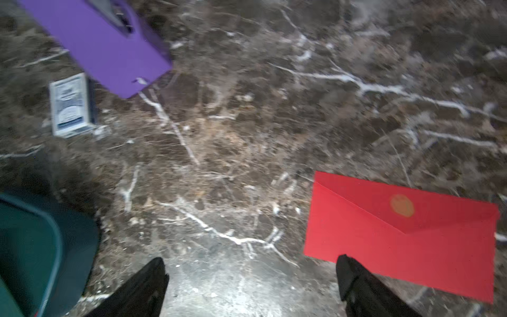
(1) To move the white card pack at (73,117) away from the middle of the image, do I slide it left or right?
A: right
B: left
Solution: B: left
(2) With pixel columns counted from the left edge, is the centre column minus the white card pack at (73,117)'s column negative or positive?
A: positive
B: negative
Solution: A: positive
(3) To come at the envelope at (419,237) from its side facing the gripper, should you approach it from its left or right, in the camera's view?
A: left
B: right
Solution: A: left
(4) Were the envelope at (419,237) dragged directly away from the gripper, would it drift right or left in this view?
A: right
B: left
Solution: A: right
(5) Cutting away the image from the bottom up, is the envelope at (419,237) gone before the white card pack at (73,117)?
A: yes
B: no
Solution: A: yes
